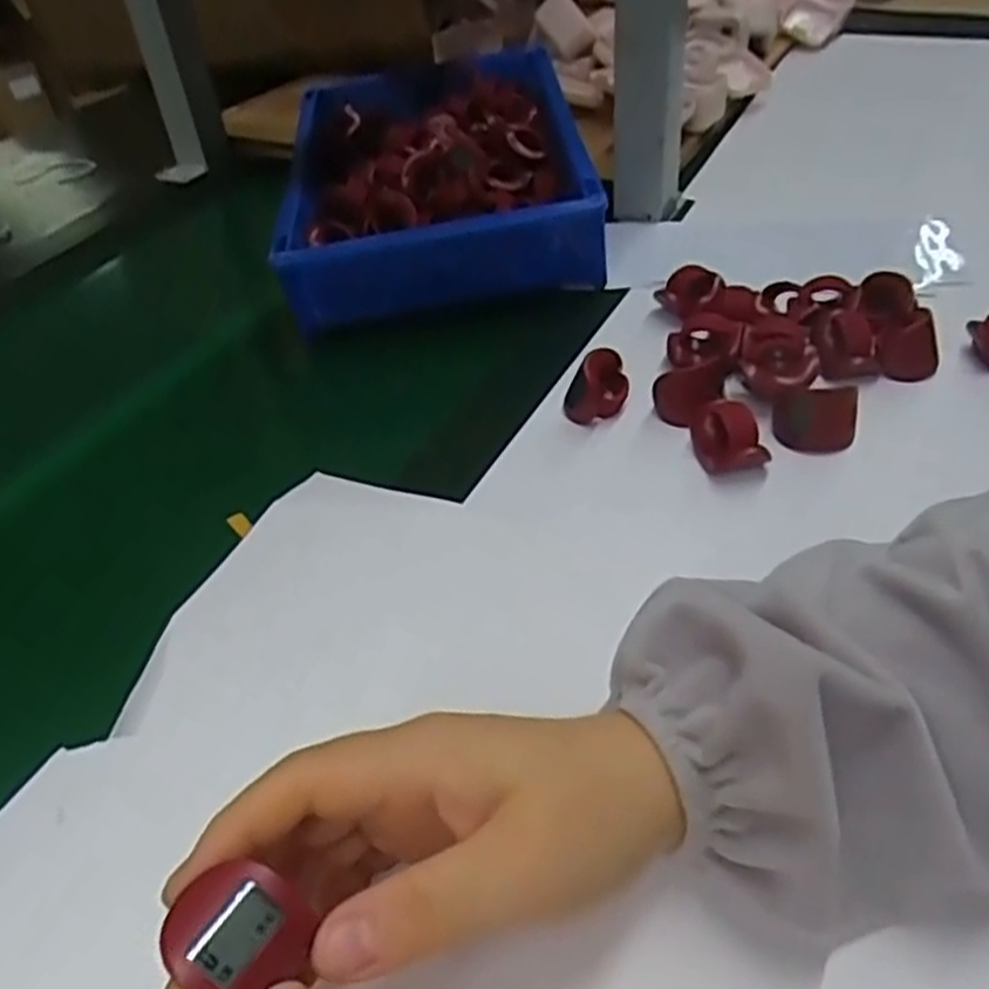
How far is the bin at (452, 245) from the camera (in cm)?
67.0
